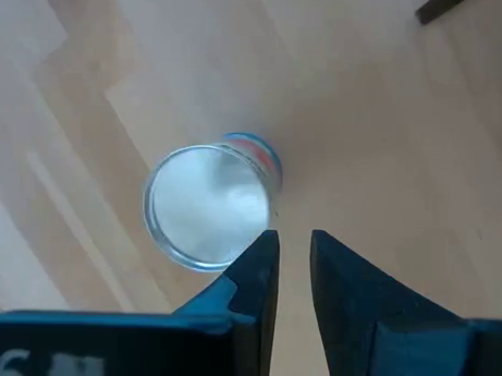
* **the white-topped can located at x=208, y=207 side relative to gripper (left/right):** left
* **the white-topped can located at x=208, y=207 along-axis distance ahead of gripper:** 71 mm
